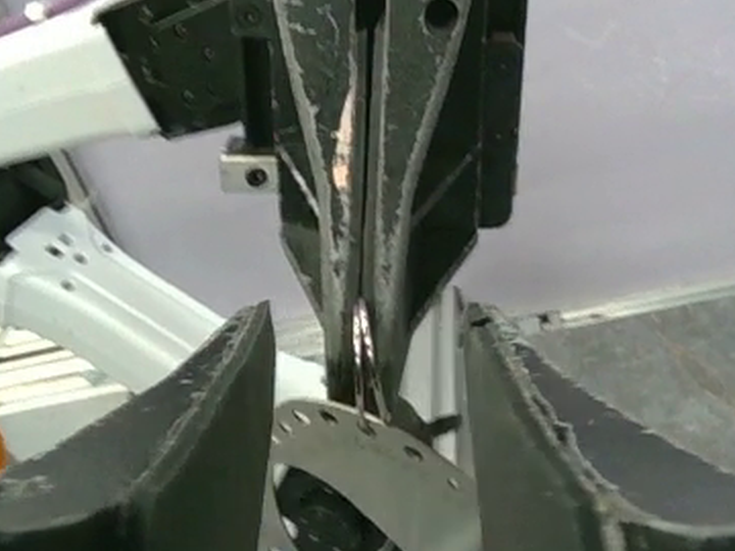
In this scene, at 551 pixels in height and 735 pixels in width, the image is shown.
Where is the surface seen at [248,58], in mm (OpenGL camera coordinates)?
(-30, 56, -223)

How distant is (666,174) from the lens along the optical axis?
72.5cm

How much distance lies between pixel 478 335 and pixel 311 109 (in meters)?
0.071

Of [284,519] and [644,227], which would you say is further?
[644,227]

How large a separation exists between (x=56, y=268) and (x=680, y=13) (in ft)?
1.569

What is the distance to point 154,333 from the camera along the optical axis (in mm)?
477

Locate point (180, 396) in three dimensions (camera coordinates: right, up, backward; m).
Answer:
(-0.021, -0.014, -0.102)

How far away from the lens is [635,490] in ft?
0.242

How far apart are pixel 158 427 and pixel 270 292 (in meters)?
0.745

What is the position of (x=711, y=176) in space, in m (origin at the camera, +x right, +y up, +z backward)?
(0.284, 0.082, -0.721)

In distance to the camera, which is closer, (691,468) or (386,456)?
(691,468)

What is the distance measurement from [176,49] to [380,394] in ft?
0.658

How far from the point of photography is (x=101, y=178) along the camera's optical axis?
78.2cm

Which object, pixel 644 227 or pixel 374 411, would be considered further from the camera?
pixel 644 227

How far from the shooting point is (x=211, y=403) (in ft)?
0.325

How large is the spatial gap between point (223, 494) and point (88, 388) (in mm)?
789

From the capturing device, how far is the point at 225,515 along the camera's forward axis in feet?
0.325

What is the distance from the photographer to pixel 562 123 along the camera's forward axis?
2.323ft

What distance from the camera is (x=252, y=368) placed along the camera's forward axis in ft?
0.388

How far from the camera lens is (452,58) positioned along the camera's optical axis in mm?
179

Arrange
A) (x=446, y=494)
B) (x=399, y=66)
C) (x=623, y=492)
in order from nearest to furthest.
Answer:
1. (x=623, y=492)
2. (x=446, y=494)
3. (x=399, y=66)

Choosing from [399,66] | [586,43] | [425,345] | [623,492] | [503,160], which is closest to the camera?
[623,492]

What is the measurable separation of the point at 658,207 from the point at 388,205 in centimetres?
62.3
